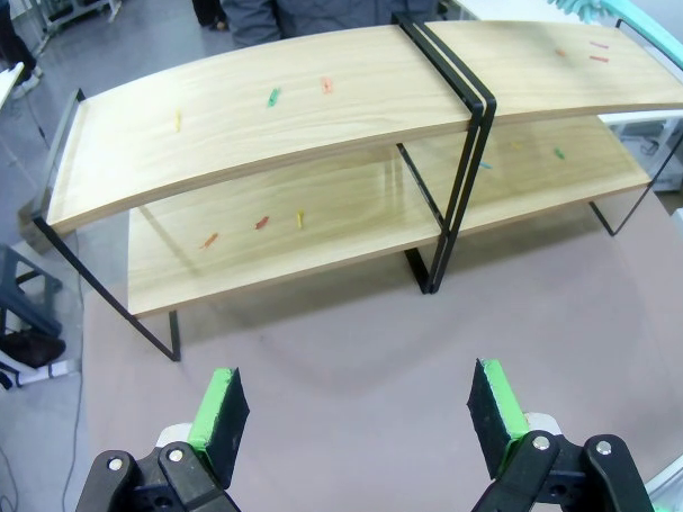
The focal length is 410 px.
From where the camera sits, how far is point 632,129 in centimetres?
132.1

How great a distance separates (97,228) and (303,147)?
152.4 cm

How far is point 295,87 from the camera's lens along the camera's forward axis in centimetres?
37.2

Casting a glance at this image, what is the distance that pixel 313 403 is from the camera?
54.5 centimetres

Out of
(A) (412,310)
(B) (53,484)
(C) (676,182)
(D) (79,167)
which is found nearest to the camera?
(D) (79,167)

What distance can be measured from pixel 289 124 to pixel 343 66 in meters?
0.103

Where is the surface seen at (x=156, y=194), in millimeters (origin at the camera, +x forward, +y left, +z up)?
(317, 155, 52)

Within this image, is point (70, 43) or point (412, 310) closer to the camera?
point (412, 310)

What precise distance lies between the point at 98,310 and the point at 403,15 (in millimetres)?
665

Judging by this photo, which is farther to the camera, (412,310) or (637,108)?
(412,310)

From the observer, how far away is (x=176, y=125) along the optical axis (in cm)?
35.2

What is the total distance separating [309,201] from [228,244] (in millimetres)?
118

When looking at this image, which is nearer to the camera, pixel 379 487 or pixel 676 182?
pixel 379 487

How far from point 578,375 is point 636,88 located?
42.5 cm

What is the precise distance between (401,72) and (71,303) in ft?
5.226

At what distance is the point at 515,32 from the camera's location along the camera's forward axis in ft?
1.442

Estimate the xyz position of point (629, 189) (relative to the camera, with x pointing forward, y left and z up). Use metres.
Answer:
(0.532, -0.458, 0.109)

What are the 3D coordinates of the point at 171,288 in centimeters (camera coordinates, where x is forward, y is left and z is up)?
(46.6, 20.6, -3.9)

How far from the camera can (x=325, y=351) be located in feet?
1.915

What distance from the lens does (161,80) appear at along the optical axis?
1.313 ft

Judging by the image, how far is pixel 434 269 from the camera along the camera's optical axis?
55.4 centimetres

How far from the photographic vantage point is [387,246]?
1.589 ft

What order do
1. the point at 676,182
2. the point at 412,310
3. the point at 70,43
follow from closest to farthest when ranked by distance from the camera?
the point at 412,310, the point at 676,182, the point at 70,43
